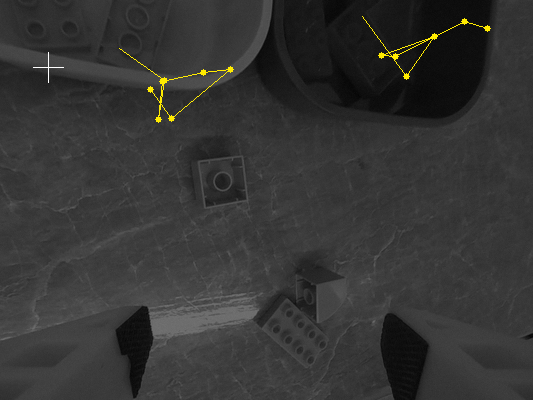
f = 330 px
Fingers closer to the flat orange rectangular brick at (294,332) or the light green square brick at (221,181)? light green square brick
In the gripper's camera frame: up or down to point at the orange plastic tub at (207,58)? up
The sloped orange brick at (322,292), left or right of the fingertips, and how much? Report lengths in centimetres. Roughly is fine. right 4
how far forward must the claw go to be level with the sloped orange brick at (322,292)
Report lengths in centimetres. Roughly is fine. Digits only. 13
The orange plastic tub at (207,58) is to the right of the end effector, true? No.
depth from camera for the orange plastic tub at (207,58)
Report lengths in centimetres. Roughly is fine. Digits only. 22
